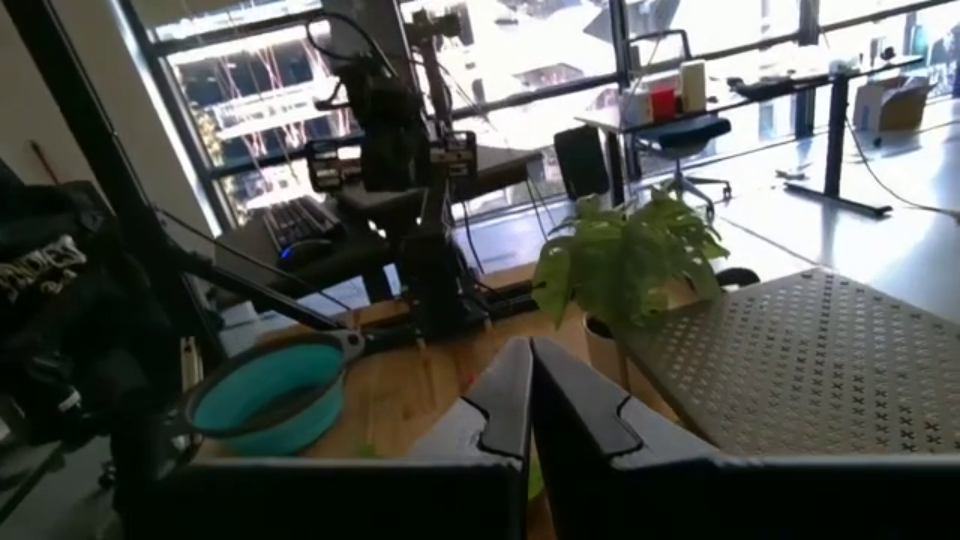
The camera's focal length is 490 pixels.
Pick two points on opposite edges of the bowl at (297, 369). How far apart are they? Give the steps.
Actual size ≈ 18.1 cm
Opposite edges: (183, 416), (342, 386)
Apparent size = √((342 - 183)² + (416 - 386)²) = 162 px
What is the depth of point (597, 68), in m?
3.726
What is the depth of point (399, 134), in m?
0.523
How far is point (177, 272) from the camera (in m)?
0.658
